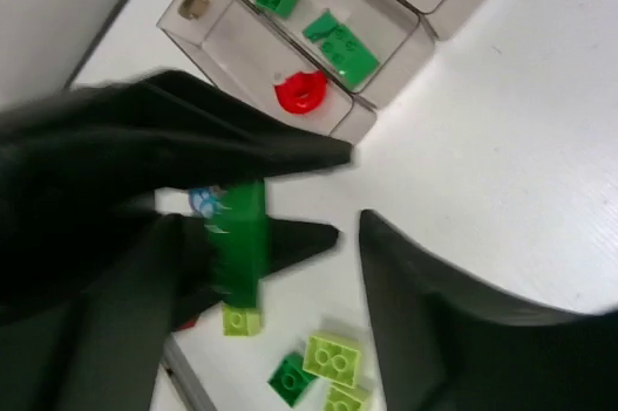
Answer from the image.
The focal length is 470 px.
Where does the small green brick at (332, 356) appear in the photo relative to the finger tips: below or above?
below
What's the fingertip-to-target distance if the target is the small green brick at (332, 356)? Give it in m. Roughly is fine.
about 0.28 m
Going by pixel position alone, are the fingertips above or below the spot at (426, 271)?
above
